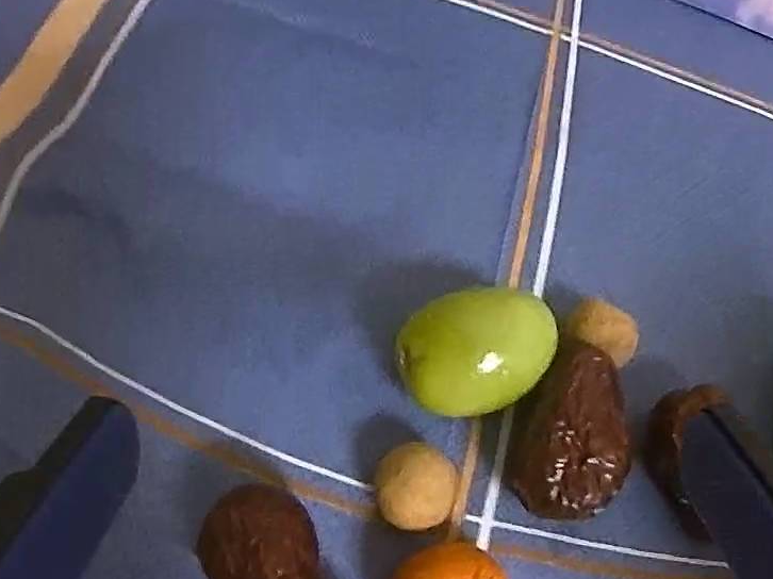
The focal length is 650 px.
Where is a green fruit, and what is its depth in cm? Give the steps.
Position in the image: (478, 347)
Edges: (401, 376), (556, 324)
Size in pixels = √((556 - 401)² + (376 - 324)²) = 163 px
Physical size ≈ 5.1 cm
Distance from the camera = focal length × physical size / size in pixels = 650 × 5.1 / 163 = 20.3 cm
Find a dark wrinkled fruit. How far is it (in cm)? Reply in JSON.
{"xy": [260, 553], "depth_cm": 14.9}
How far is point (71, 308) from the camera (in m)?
0.208
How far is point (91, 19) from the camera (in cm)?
27.9
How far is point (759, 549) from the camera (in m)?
0.075
